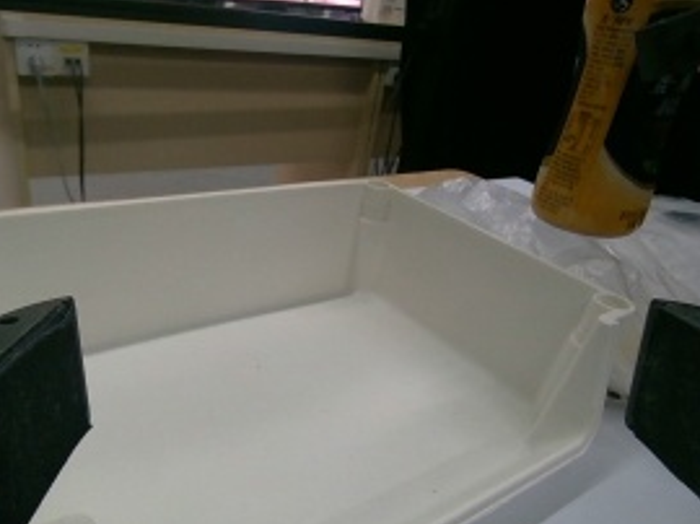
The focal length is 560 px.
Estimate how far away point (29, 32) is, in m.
1.338
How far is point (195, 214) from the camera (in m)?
0.320
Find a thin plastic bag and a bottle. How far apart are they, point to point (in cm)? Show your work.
Thin plastic bag: pixel (675, 260), depth ≈ 37.3 cm
Bottle: pixel (602, 162), depth ≈ 28.3 cm
Offset across the image ≈ 10.7 cm
Depth offset = 37.3 - 28.3 = 9.0 cm
Straight-line distance = √(offset across the image² + depth offset²) = √(10.7² + 9.0²) = 14.0 cm
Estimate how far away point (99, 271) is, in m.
0.301
